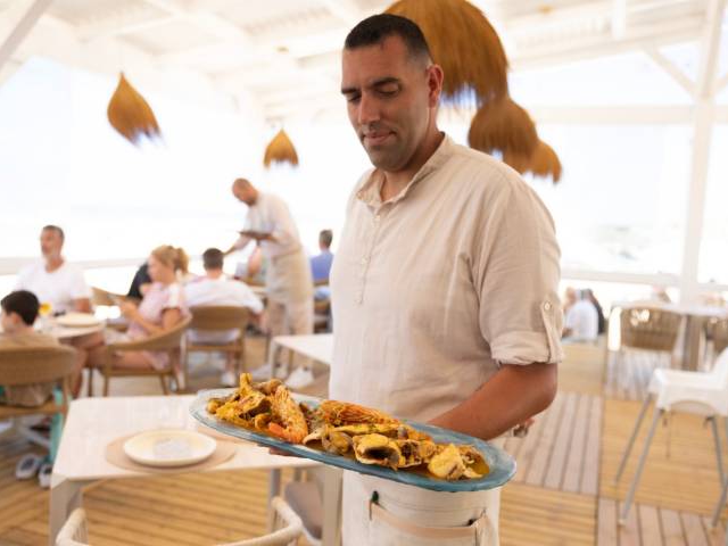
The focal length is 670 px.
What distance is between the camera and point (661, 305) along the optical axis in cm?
681

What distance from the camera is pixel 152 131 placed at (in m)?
4.16

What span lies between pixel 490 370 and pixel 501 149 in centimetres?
210

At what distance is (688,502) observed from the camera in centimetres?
386

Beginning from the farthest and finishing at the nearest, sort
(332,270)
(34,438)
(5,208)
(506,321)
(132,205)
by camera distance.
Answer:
(132,205) > (5,208) > (34,438) > (332,270) > (506,321)

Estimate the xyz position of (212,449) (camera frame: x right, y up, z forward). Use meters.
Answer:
(-0.42, -0.49, 1.84)

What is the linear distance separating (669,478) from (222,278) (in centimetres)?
386

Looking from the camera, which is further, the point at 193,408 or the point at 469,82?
the point at 469,82

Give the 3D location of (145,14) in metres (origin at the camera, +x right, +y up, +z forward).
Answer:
(-2.10, 2.48, 6.34)

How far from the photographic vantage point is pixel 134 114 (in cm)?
407

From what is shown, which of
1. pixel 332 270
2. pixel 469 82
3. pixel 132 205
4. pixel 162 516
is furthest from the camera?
pixel 132 205

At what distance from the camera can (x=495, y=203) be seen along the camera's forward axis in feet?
3.80

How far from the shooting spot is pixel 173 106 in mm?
8615

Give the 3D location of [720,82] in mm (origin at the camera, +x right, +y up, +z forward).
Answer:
(4589, 2453, 8650)

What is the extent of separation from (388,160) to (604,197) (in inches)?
346

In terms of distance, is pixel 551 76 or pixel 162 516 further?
pixel 551 76

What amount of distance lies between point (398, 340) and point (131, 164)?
768cm

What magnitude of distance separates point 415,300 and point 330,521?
1150 mm

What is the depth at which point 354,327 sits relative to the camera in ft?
4.43

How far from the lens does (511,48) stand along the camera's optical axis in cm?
885

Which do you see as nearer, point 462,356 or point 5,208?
point 462,356

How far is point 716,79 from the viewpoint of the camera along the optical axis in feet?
28.7

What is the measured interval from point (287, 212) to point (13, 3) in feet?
8.74
